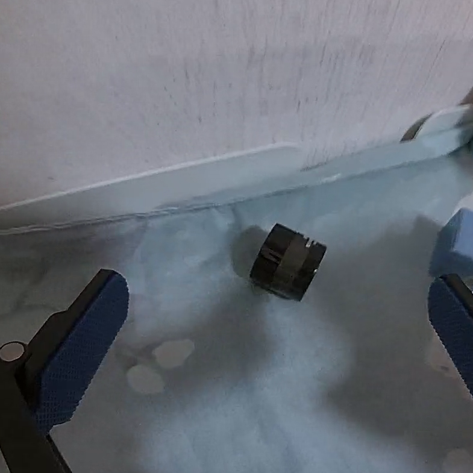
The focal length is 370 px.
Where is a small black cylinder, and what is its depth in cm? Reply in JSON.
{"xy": [287, 262], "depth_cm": 19.5}
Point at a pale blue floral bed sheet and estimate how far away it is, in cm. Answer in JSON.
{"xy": [243, 405], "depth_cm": 17.2}
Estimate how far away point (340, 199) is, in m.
0.259
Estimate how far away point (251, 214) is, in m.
0.243
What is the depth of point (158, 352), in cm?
18.2
